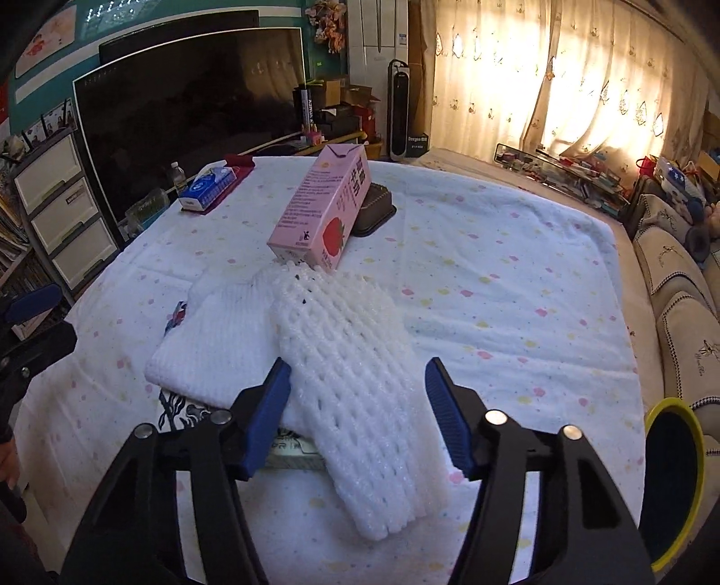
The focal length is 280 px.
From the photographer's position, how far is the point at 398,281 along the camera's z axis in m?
0.22

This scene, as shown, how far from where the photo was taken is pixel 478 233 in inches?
10.48

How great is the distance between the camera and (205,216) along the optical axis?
314 millimetres

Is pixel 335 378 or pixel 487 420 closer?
pixel 487 420

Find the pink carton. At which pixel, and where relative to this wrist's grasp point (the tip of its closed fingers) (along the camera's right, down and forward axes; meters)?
(322, 211), offset (-0.026, -0.097, 0.063)

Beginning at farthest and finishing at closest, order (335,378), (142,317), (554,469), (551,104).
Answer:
(551,104)
(142,317)
(335,378)
(554,469)

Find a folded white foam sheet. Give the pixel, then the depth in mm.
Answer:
[216,341], 141 mm

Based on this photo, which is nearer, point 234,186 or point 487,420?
point 487,420

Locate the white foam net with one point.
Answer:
(355,400)

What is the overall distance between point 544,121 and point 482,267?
257.5 cm

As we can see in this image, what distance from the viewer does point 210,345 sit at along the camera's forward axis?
139 mm

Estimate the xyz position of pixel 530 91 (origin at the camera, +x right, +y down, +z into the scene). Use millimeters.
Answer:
(1492, -1745, 1523)

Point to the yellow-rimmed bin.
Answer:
(675,485)

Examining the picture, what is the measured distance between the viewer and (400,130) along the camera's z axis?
6.573 ft

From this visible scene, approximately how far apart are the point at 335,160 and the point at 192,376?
0.20 m

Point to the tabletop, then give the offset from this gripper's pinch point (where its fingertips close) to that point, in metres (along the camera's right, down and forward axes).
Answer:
[517, 293], offset (0.136, -0.038, 0.080)

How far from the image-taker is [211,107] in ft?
3.67

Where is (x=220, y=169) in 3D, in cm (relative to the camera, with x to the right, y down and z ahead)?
(-19.6, -17.9, 33.2)

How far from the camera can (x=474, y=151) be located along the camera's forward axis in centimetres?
218.7

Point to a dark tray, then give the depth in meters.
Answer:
(373, 211), 0.261 meters

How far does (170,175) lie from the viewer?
1.12 m

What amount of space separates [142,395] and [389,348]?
18.3 cm

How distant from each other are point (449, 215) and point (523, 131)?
8.207 ft
